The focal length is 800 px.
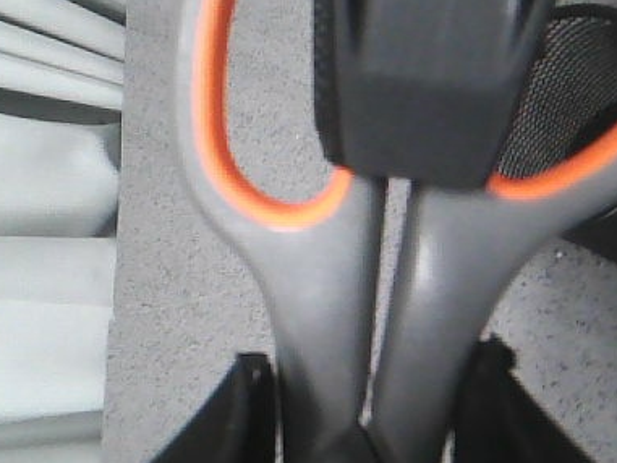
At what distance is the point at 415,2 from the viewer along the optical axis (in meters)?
0.096

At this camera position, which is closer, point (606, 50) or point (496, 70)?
point (496, 70)

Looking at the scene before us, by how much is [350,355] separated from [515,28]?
5.1 centimetres

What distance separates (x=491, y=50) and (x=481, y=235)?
0.025 m

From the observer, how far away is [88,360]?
0.585m

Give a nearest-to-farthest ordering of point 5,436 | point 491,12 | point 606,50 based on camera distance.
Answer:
point 491,12, point 606,50, point 5,436

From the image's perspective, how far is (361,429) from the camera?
12.3 cm

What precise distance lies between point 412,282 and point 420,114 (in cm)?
2.4

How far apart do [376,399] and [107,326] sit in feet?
1.656

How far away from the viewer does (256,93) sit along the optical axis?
21.71 inches

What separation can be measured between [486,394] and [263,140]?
443mm

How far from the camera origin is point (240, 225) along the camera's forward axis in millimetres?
110

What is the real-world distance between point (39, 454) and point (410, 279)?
51 mm

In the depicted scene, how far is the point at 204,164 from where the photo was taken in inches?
4.26

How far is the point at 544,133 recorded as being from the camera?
12.90 inches

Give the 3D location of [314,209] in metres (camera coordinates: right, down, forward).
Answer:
(0.001, -0.003, 0.109)

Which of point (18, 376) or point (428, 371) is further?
point (18, 376)

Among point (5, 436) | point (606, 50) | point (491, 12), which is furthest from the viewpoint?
point (5, 436)

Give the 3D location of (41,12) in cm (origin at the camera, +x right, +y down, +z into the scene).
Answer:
(-21.0, -17.4, 64.3)

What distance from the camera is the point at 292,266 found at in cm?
11.1

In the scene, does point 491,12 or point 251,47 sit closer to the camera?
point 491,12

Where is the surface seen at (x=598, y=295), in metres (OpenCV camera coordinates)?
(0.134, 0.030, 0.364)

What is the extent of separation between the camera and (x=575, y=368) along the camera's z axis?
36.5 centimetres
